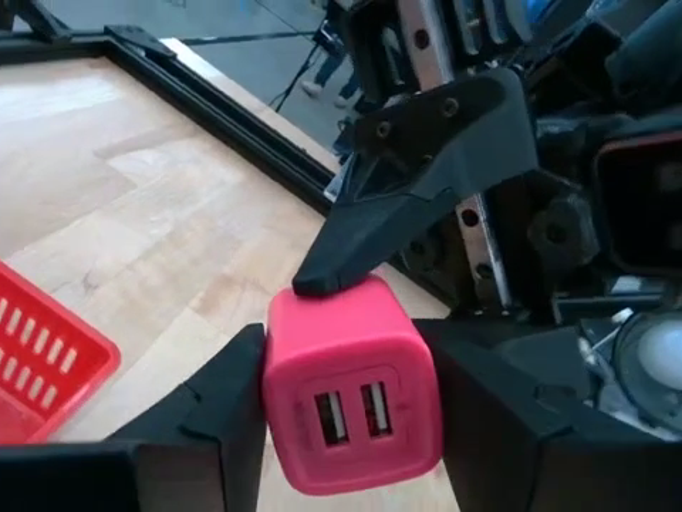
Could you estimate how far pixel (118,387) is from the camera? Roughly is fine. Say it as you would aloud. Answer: Twenty-three centimetres.
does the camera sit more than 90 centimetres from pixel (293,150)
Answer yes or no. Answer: No.
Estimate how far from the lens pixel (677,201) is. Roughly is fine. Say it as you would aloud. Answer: Fourteen centimetres.
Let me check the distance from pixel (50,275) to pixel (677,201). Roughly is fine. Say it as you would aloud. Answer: Twenty-nine centimetres.
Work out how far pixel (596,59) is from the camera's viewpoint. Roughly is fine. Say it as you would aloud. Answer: Twenty centimetres.
